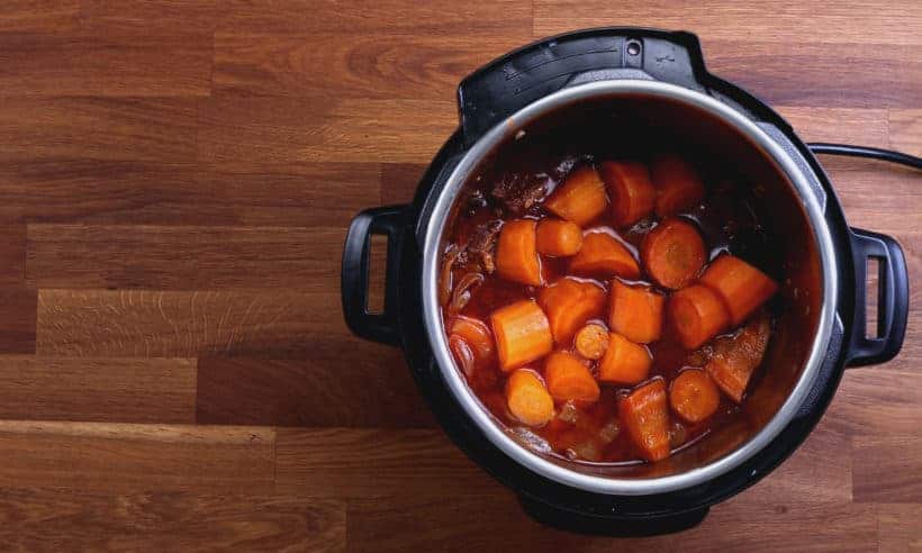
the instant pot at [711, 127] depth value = 78.0 centimetres.
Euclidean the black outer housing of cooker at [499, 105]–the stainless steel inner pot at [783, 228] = 19.4 centimetres.
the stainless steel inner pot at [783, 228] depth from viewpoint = 80.3 centimetres.
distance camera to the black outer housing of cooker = 76.9 centimetres.
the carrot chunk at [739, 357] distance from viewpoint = 81.8 centimetres.
